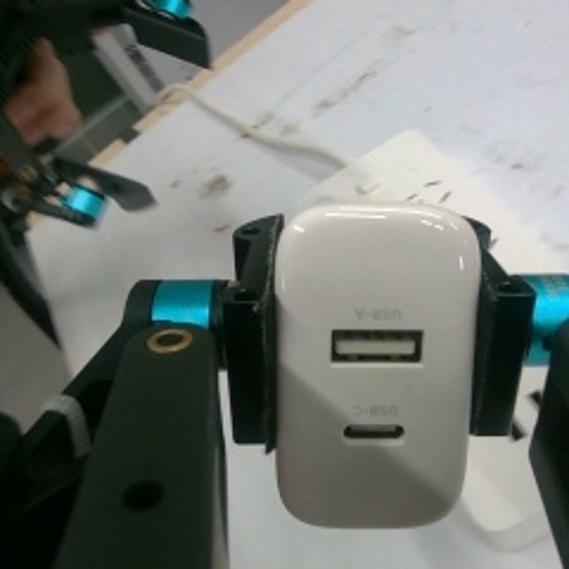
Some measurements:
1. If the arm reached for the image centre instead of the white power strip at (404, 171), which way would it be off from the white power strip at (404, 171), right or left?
left
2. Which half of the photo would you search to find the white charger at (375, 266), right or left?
right
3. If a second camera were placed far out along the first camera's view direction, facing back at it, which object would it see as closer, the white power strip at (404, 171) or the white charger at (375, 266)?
the white power strip
